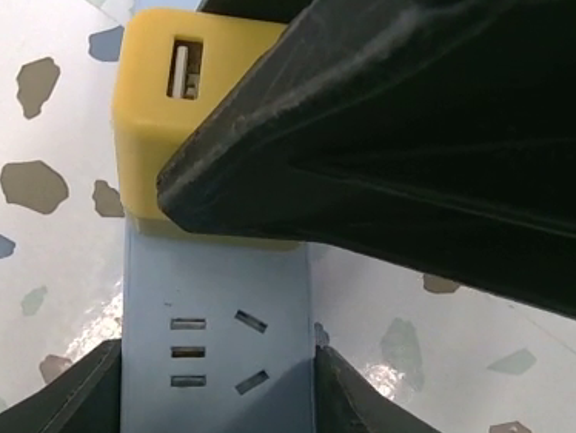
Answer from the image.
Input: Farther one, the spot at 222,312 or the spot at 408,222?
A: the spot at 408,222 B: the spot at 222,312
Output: B
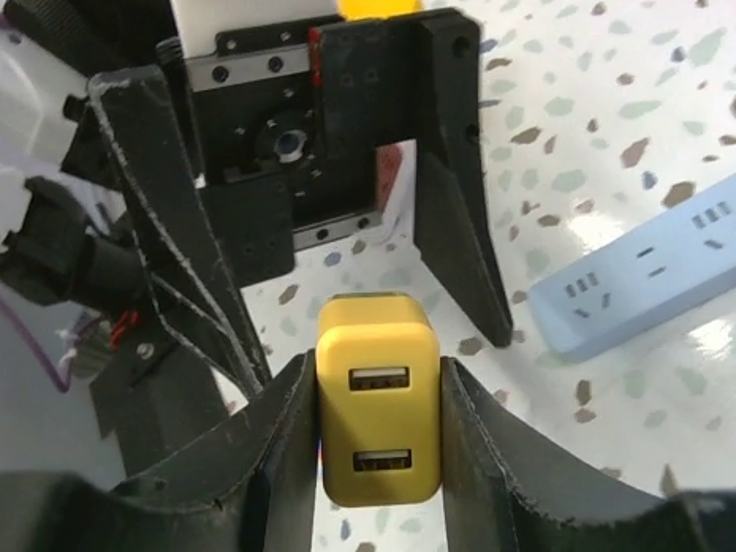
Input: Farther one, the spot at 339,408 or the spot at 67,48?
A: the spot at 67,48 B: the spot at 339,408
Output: A
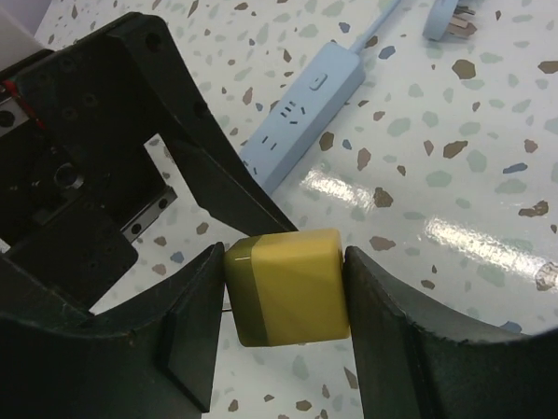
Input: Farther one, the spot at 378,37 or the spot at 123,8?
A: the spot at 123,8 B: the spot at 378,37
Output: A
